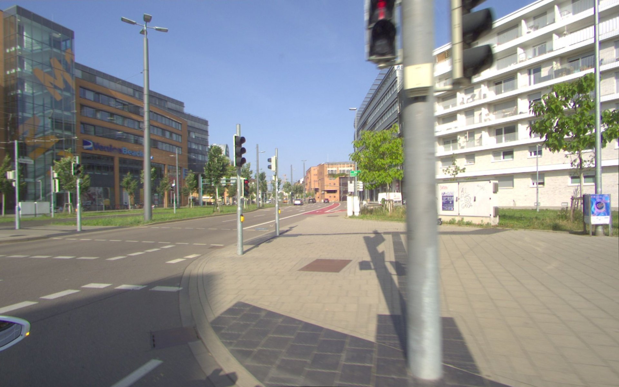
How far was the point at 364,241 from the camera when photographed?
997 cm

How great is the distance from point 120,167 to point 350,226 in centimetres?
6547

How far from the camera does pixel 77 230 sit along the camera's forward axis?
1493 centimetres

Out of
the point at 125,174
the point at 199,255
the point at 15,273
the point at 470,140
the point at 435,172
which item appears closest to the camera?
the point at 435,172

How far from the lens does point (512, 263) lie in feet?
21.3

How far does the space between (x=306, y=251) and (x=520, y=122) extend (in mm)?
37369

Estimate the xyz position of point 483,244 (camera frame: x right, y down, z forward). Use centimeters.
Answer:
(485, 122, 887)

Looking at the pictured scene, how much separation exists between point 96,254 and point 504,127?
42443 millimetres

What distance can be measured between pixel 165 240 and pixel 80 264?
4.23 m

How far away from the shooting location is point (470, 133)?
135 ft

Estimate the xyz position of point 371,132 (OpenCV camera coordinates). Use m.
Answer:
(4.19, -4.33, 21.36)

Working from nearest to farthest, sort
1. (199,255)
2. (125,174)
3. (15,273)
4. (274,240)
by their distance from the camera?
(15,273) → (199,255) → (274,240) → (125,174)

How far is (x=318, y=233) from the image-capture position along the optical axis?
12944 millimetres

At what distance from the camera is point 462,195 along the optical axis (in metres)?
13.9

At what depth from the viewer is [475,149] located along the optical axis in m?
39.7

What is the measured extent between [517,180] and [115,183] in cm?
6958

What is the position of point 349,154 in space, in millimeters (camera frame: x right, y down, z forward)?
(2543, -2749, 20165)

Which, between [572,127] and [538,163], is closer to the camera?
[572,127]

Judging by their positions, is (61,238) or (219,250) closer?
(219,250)

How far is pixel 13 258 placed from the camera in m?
8.08

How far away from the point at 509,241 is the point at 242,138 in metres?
8.24

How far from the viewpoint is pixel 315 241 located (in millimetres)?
10694

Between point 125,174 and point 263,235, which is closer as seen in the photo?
point 263,235
